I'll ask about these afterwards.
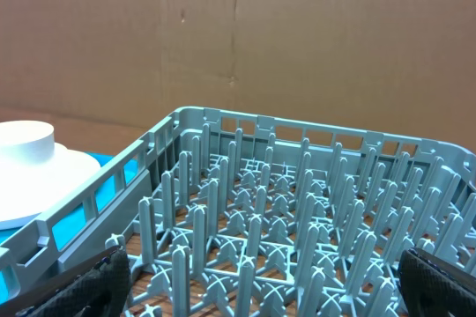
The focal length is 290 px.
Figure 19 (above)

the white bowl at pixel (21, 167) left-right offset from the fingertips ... left by 11 in
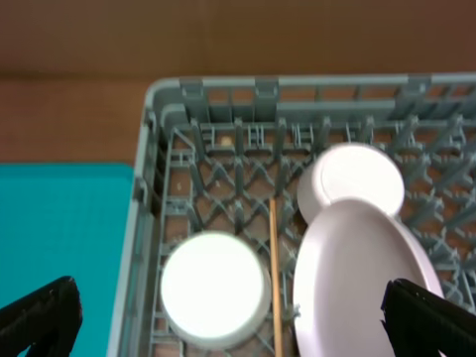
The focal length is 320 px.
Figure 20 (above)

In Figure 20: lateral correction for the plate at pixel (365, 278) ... right by 5 in
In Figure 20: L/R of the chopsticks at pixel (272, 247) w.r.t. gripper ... right
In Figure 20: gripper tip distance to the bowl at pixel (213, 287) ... 9 in
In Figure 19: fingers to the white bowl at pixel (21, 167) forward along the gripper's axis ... 9 in
